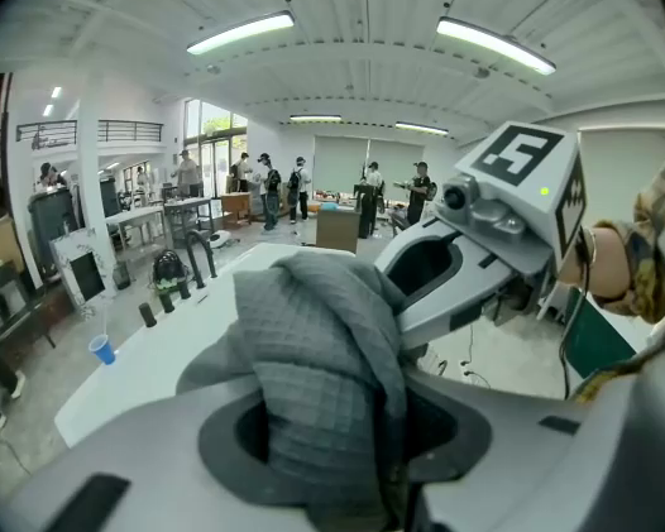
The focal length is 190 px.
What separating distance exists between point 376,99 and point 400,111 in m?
0.691

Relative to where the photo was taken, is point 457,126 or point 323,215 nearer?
point 323,215

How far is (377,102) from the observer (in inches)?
123.85

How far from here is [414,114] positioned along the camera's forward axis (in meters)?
3.303

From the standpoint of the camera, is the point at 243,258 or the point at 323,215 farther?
the point at 323,215

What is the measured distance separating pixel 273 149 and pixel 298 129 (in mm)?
992

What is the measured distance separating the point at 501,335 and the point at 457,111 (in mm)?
4157

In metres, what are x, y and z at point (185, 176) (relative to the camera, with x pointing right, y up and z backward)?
(-3.724, 2.272, -3.928)

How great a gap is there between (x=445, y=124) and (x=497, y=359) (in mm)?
4837

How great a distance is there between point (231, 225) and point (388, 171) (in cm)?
442.5

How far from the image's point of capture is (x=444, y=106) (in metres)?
2.716

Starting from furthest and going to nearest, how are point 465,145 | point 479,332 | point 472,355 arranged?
point 465,145 > point 479,332 > point 472,355

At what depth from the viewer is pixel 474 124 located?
2.857 metres

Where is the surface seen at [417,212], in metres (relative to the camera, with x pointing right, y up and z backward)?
(1.661, 1.058, -3.445)

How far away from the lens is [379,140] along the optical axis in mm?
4785

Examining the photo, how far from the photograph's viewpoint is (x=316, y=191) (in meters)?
5.708

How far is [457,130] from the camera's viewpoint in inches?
140.69

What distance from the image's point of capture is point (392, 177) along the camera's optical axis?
5140 millimetres

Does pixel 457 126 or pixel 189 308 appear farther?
pixel 457 126

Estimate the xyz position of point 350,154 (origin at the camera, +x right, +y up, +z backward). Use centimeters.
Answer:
(50.0, 326.3, -510.3)

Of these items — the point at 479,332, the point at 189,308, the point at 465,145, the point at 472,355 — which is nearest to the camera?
the point at 189,308

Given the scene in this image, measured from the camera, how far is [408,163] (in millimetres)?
4874

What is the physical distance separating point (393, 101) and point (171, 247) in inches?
190.93
